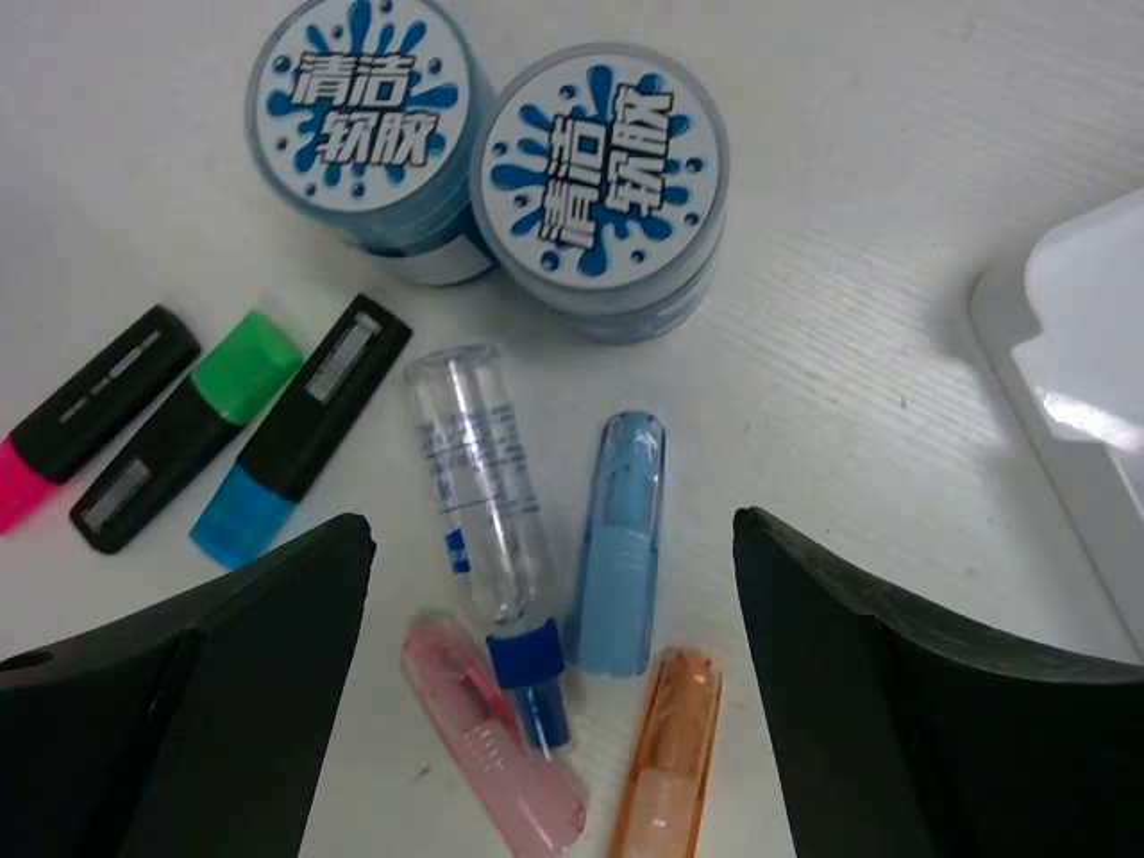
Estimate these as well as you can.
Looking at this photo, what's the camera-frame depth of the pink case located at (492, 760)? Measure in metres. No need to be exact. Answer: 0.23 m
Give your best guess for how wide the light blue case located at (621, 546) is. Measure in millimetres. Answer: 25 mm
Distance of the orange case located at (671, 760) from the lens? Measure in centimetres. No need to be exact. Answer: 22 cm
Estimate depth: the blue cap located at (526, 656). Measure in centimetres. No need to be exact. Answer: 22 cm
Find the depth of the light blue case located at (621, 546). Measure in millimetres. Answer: 225 mm
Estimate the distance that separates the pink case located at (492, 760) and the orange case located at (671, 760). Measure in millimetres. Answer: 58 mm
